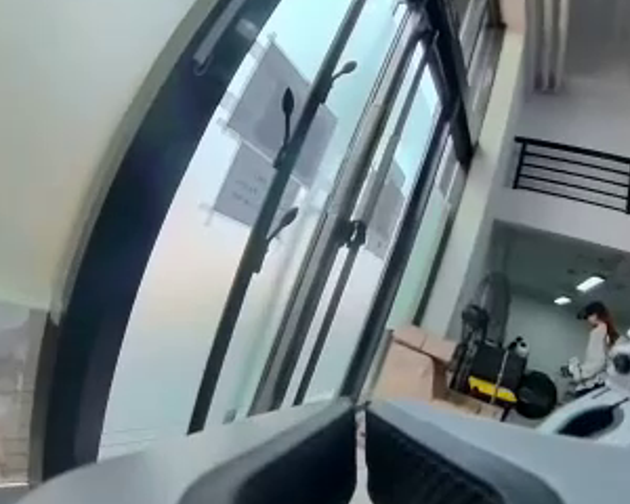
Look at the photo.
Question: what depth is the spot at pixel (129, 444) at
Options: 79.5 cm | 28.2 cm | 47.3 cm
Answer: 79.5 cm

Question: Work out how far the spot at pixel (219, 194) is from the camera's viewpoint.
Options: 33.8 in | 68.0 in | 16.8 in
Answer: 33.8 in

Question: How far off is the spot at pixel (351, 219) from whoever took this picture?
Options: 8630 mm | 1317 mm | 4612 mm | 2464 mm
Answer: 1317 mm

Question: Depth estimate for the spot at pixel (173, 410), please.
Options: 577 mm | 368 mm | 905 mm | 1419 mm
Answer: 905 mm

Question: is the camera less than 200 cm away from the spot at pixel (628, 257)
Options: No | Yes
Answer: No

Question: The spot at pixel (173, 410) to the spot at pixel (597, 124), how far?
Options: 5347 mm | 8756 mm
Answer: 5347 mm

